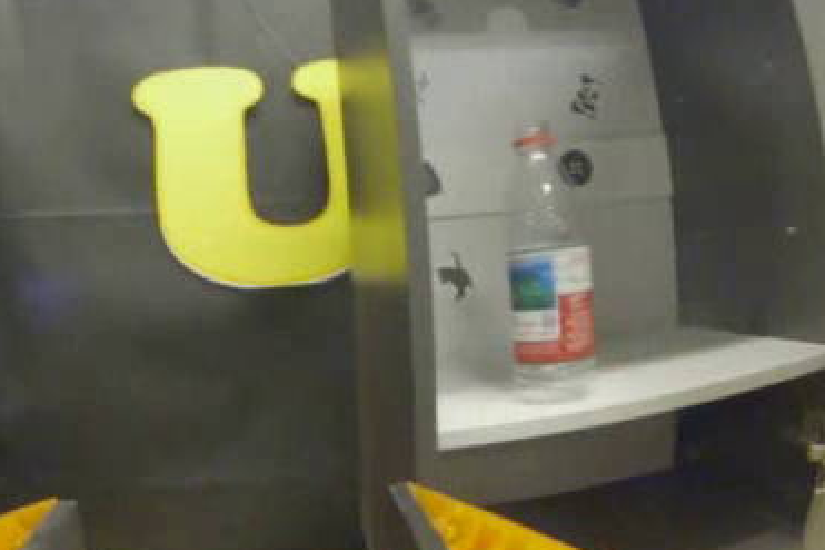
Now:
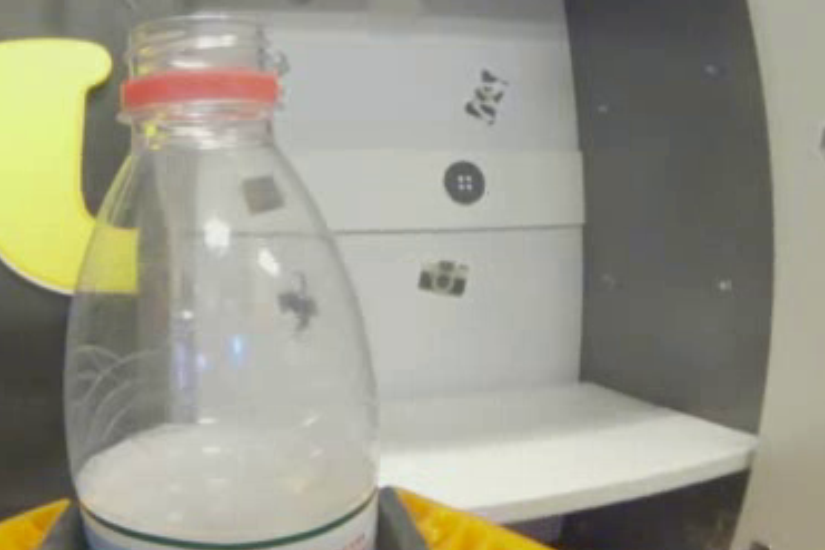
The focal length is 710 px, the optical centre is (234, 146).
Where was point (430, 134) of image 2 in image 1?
[544, 130]
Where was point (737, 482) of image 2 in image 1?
[821, 378]
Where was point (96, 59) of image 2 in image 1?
[248, 83]
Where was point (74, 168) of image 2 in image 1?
[240, 179]
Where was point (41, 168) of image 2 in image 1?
[210, 181]
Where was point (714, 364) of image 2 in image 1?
[789, 295]
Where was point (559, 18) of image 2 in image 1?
[638, 28]
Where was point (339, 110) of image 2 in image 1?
[468, 115]
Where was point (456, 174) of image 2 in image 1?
[569, 161]
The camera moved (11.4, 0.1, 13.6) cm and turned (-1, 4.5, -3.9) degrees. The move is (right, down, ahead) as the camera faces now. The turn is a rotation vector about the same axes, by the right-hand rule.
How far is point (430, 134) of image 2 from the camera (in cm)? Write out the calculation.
Match in image 1: (544, 130)
Lens distortion: too large to triangulate
Depth by eye: about 65.2 cm
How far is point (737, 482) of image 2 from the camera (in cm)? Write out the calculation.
Match in image 1: (821, 378)
Lens distortion: too large to triangulate
Depth by eye: about 33.9 cm
